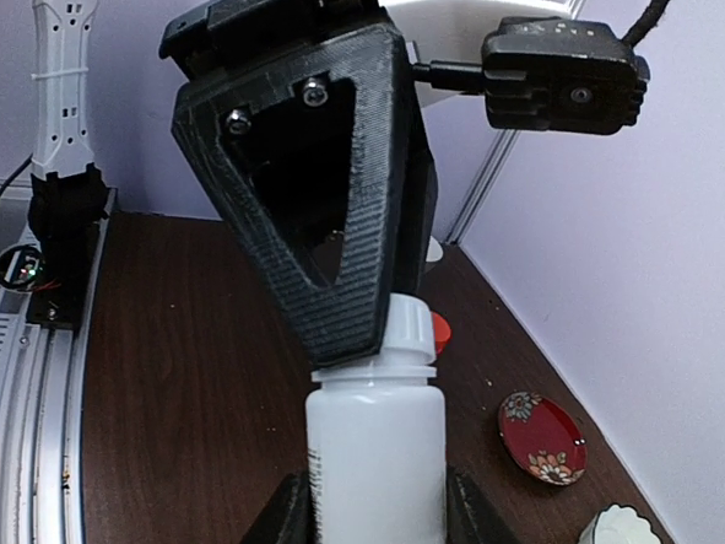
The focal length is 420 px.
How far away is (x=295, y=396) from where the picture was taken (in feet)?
1.472

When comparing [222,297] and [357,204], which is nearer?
[357,204]

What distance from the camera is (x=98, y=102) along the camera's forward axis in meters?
0.505

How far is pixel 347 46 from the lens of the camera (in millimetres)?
92

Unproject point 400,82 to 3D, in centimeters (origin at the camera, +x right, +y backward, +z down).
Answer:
(0.9, -8.9, -4.4)

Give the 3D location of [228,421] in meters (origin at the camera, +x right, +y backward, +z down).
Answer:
(-0.136, -0.389, 0.151)

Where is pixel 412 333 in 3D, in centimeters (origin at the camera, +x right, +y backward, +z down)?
(1.1, -8.8, 1.3)

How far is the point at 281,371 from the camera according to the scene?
0.469 m

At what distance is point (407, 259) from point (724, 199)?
24.63 inches

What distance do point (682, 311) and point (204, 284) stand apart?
70.1 cm

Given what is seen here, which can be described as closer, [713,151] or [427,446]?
[427,446]

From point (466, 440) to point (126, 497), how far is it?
1.272 feet

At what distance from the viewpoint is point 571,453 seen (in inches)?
19.67

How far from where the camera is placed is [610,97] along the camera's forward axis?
107mm

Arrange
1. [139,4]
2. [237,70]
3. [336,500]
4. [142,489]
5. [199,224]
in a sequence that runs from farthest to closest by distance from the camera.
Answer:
[199,224]
[139,4]
[142,489]
[237,70]
[336,500]

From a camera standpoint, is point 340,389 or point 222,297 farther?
point 222,297

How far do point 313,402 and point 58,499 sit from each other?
13.35 inches

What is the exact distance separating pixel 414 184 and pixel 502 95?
4.1cm

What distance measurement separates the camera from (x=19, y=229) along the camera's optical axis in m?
0.453

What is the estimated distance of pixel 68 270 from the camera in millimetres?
416

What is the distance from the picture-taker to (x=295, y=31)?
96 millimetres

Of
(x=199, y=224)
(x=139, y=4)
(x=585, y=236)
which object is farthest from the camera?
(x=585, y=236)

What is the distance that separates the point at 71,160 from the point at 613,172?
0.789 meters
